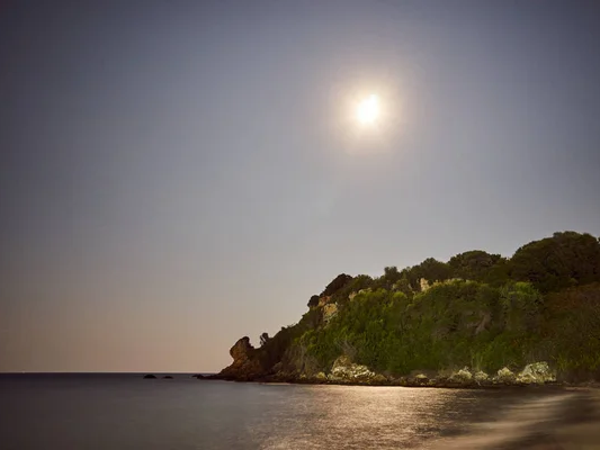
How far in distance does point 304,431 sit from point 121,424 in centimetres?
1608

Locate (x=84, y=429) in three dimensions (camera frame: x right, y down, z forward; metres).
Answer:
(-15.43, 14.67, 36.03)

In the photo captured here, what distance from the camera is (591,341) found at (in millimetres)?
68719

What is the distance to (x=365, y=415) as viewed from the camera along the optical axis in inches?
1538

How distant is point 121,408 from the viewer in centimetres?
5434

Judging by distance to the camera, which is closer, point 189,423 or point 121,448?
point 121,448

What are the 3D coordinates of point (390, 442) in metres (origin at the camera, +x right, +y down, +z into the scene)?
(4.47, 10.78, 24.38)

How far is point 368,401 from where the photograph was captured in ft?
181

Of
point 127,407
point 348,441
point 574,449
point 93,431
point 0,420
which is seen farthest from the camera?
point 127,407

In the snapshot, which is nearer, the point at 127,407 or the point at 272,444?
the point at 272,444

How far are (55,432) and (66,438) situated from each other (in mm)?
3889

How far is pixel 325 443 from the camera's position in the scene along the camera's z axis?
993 inches

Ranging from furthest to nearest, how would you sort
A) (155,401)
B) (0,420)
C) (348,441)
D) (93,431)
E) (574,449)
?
(155,401) → (0,420) → (93,431) → (348,441) → (574,449)

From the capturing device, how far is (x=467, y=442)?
2204 cm

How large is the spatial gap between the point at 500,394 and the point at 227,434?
39091mm

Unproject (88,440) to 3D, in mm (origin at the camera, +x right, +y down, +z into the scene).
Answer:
(-12725, 12971, 30182)

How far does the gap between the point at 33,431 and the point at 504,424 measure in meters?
31.6

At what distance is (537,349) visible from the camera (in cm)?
7807

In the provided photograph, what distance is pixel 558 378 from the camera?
69.3 metres

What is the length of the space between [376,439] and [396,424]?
6525 mm

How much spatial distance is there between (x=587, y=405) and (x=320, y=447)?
762 inches

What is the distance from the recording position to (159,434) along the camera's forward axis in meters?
31.8

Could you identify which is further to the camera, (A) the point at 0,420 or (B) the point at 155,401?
(B) the point at 155,401
